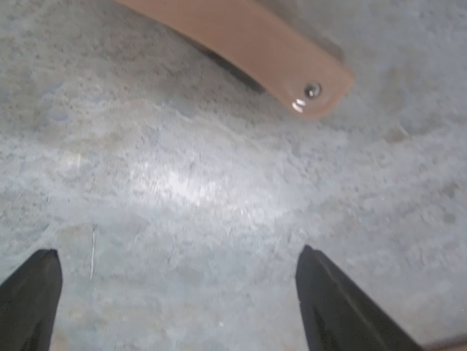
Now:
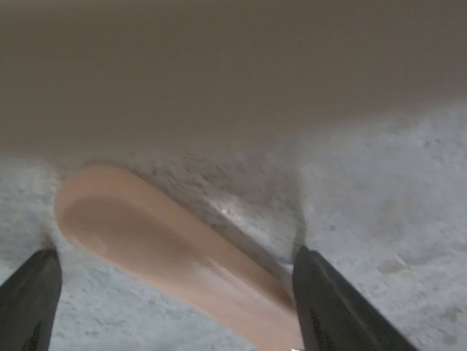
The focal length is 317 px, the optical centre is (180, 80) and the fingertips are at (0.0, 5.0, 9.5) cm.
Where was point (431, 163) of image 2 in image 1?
[426, 34]
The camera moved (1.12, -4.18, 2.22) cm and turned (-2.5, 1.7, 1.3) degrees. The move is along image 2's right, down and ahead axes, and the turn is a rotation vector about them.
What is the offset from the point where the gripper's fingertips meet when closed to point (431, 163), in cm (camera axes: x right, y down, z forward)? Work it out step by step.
In image 1: (426, 34)
Lens distortion: small
Corrected for the turn = (426, 34) rotated by (2.5, -1.7, -1.3) degrees = (412, 16)
Disparity in y = 16 − 163 = -147 px
Pixels from centre = 16 − 80 = -64 px
Depth = (focal length × move down − pixels from centre × move ahead) ÷ disparity = (317 × (-4.18) − (-64) × 2.22) ÷ (-147) = (-1325.06 − (-142.08)) ÷ (-147) = -1182.98 ÷ (-147) = 8.0 cm
Right of the camera = (x − centre x) × depth ÷ focal length = (431 − 180) × 8.0 ÷ 317 = 6.3 cm
Down from the camera = (y − centre y) × depth ÷ focal length = (163 − 80) × 8.0 ÷ 317 = 2.1 cm
From the fingertips = (right, down, depth) − fingertips = (6.3, 2.1, 8.0) − (0.0, 5.0, 9.5) = (6.3, -2.9, -1.5) cm
Between the fingers? no
